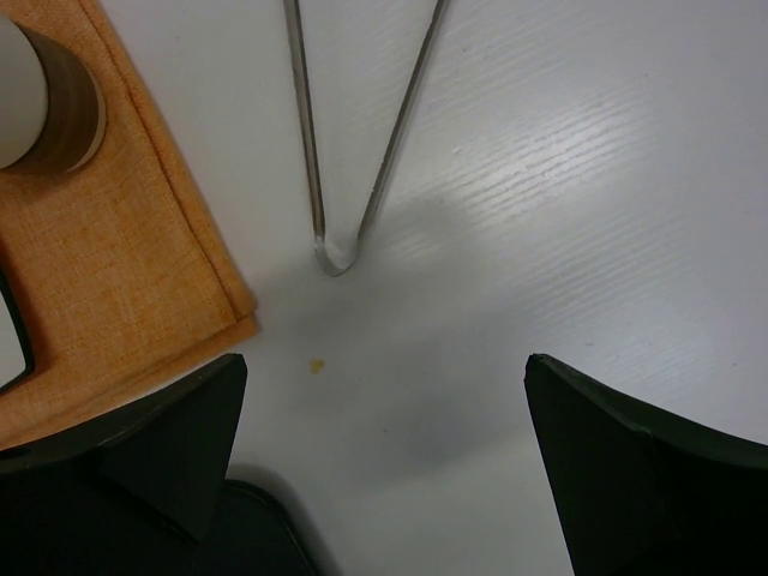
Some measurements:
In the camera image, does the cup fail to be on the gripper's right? yes
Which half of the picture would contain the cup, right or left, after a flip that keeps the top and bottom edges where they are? right
